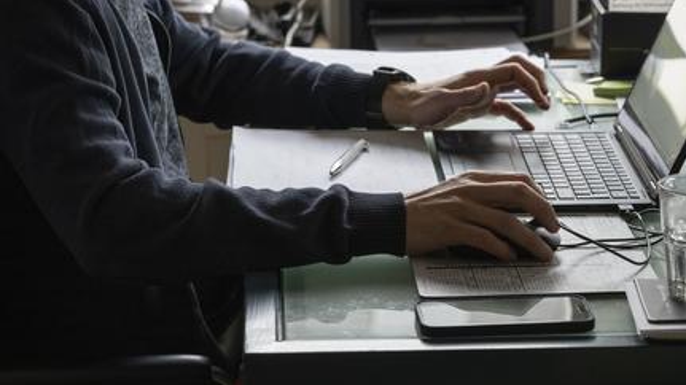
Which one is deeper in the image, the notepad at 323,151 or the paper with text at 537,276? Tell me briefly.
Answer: The notepad, I'd say.
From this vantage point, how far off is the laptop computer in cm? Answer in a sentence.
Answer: That's 229 centimeters.
